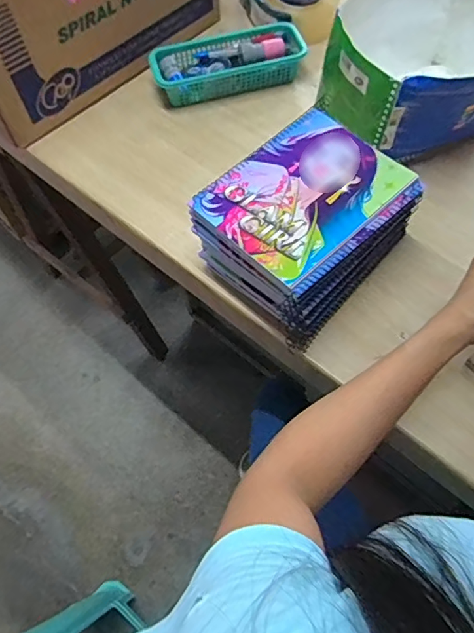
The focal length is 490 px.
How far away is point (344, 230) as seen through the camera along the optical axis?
1.619 ft

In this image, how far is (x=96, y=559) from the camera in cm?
130.8

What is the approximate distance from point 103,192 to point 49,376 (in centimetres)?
106.5

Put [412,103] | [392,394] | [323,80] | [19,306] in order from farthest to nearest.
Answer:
1. [19,306]
2. [323,80]
3. [412,103]
4. [392,394]

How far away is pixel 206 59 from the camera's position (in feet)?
2.51

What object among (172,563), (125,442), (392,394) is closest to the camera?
(392,394)

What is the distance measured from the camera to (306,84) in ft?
2.57

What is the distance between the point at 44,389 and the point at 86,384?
135mm

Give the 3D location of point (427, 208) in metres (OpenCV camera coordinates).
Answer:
(0.252, -0.143, 0.652)

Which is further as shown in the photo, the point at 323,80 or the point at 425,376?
the point at 323,80

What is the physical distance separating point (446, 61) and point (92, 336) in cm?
130.2

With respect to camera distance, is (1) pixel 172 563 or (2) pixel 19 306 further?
(2) pixel 19 306

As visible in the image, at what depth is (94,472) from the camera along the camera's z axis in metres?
1.39

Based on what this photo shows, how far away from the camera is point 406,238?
63.1 cm

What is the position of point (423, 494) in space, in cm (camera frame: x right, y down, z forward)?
(20.8, 19.8, 54.8)

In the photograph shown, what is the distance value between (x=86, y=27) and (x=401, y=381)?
63.0cm

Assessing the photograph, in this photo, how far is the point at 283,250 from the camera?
1.579ft

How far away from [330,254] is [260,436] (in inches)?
15.25

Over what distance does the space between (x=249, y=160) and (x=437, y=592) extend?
442 mm

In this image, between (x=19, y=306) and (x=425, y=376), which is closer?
(x=425, y=376)

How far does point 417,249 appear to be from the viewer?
62.3 cm

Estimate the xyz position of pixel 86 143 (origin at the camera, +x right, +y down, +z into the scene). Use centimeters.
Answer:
(-22.4, -25.6, 73.2)

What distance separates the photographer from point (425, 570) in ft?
0.79
